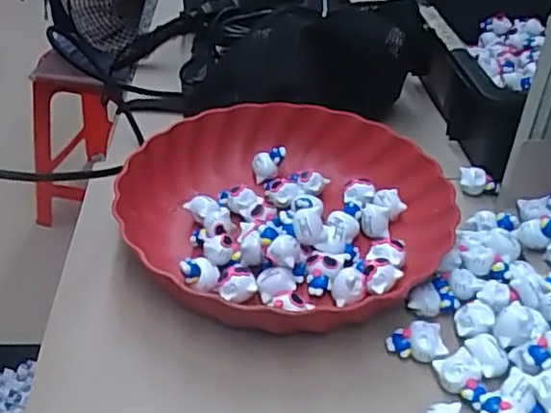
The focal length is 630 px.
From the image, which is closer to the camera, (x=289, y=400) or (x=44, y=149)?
(x=289, y=400)

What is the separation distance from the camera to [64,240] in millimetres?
1735

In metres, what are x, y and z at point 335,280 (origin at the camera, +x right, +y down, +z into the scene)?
(0.041, 0.051, 0.438)

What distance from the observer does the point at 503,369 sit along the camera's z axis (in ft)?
1.28

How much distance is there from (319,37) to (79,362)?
0.37 meters

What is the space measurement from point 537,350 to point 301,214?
0.578 ft

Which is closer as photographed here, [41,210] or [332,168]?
[332,168]

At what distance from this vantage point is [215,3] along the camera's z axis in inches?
31.17

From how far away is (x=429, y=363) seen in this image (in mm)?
398

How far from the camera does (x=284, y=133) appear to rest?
563 mm

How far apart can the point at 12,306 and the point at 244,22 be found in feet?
4.55

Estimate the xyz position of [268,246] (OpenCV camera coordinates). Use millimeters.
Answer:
(-5, 27, 431)

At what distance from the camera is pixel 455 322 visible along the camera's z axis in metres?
0.43

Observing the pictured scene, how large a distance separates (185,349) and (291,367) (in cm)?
6.9

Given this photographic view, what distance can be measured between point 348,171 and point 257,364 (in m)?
0.21

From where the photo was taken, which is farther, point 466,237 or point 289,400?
point 466,237

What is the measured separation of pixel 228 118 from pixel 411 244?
0.19 metres

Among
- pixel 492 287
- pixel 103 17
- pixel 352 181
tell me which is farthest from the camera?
pixel 103 17

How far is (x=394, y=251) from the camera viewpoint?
460 millimetres

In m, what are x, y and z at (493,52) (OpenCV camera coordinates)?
(0.259, -0.183, 0.743)

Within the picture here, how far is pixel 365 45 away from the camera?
0.61 meters

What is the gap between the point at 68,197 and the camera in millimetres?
1650

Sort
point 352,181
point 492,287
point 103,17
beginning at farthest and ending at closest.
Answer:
point 103,17
point 352,181
point 492,287
